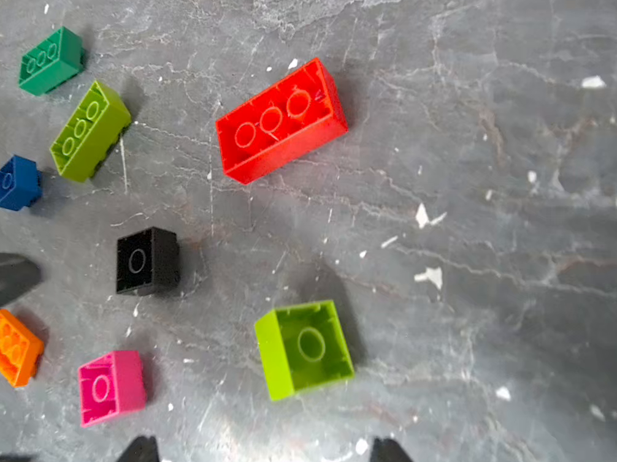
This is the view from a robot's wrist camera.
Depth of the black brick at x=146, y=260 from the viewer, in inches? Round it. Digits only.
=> 9
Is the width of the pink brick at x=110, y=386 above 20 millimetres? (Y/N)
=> Y
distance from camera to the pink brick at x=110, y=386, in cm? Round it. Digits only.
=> 23
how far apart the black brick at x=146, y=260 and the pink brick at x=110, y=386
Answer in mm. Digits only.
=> 68
